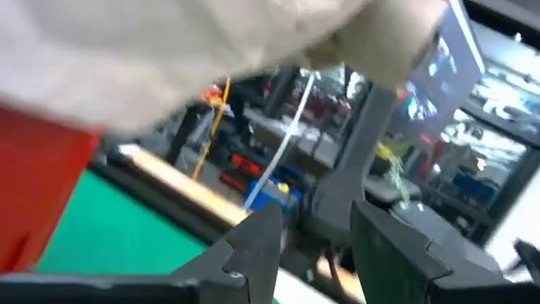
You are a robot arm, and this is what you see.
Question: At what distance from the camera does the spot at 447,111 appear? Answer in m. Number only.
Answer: 1.034

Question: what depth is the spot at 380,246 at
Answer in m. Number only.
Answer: 0.079

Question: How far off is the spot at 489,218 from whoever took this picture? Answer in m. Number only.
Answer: 2.707

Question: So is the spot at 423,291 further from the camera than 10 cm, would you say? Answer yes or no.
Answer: No

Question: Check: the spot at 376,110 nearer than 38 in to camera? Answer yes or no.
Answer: Yes

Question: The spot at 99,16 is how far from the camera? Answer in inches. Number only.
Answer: 5.2

